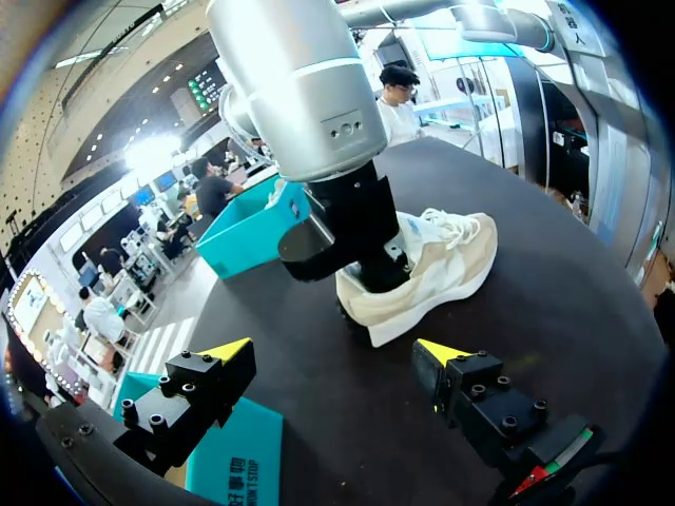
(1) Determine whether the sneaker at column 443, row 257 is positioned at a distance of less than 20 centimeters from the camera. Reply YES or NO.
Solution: NO
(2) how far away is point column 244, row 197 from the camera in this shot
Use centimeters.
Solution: 85.2 centimeters
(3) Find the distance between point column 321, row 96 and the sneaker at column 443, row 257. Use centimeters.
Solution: 22.6 centimeters
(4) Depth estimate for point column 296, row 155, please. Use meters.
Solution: 0.139 meters
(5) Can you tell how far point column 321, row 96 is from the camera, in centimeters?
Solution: 10.9 centimeters
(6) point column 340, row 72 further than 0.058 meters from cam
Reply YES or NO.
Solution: YES
